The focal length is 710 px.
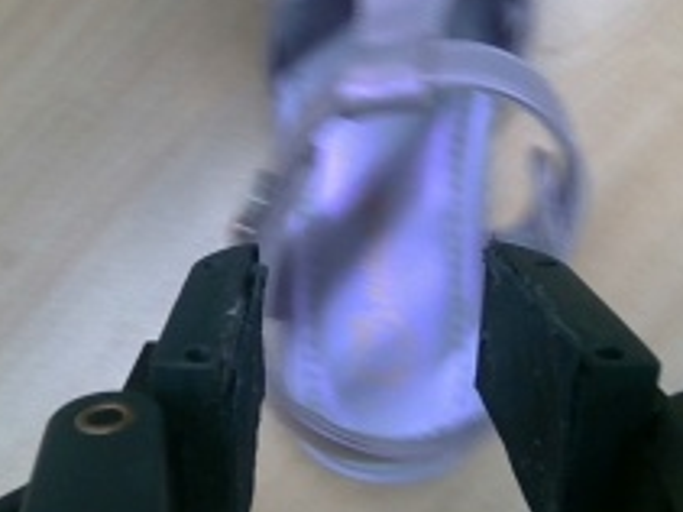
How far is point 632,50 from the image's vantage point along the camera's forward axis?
0.196m

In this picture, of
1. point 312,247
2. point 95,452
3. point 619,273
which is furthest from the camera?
point 619,273

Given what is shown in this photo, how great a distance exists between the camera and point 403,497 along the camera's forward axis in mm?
183

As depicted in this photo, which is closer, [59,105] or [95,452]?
[95,452]

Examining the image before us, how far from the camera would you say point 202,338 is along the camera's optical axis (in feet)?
0.259

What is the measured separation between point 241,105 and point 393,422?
9.6 centimetres

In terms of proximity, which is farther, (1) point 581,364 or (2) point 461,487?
(2) point 461,487

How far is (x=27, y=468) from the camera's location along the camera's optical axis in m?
0.187

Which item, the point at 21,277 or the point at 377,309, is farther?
the point at 21,277

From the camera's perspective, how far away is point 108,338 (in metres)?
0.191

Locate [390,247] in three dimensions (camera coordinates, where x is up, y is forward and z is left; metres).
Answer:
(0.002, 0.165, -0.011)

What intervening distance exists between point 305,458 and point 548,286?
0.366 ft

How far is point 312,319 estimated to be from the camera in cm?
16.8

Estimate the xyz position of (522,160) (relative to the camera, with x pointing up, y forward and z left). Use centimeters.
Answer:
(2.6, 19.2, -4.8)

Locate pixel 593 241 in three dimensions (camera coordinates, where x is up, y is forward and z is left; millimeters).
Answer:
(4, 190, -66)

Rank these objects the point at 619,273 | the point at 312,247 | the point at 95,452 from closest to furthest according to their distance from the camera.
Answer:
the point at 95,452
the point at 312,247
the point at 619,273

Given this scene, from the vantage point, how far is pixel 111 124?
7.83 inches

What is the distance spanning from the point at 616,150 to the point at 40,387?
6.69 inches

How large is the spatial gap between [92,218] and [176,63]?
0.051 metres

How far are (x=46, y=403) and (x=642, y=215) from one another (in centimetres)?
16.9

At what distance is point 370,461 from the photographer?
7.06 inches

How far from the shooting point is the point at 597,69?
19.6 centimetres

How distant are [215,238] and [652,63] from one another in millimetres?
128
